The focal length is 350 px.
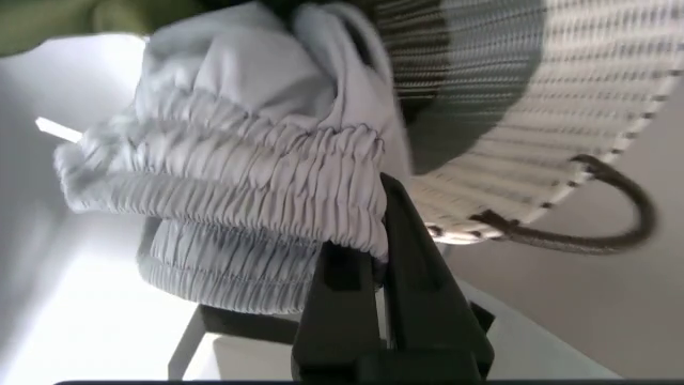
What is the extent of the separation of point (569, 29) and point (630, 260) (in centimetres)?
47.4

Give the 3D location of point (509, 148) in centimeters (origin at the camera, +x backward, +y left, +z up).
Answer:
(-39.4, -19.5, 5.3)

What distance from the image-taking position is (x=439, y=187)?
0.347m

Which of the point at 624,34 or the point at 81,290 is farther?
the point at 81,290

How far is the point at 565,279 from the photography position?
716mm

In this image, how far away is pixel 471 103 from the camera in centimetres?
51.7

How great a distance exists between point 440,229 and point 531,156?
18.5cm

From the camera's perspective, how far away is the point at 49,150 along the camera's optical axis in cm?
49.8

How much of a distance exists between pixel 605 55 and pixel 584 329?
53.0cm

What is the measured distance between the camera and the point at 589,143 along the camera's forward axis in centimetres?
34.4

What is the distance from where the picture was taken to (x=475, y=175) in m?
0.362

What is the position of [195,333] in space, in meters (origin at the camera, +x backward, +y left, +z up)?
(-0.633, 0.264, -0.254)

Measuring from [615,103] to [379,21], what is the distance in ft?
1.268

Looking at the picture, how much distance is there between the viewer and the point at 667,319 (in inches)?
23.35

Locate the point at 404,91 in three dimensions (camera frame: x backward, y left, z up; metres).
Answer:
(-0.622, -0.118, 0.185)

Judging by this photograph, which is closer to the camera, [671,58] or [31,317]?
[671,58]

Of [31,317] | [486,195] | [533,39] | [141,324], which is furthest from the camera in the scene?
[141,324]

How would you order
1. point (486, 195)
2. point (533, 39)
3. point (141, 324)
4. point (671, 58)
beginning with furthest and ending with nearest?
point (141, 324) → point (533, 39) → point (671, 58) → point (486, 195)

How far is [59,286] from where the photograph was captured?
1.829 ft

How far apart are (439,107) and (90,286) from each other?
0.651m

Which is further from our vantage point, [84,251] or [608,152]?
[84,251]

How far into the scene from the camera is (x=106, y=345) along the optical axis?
620 mm

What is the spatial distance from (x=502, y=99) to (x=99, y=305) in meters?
0.728
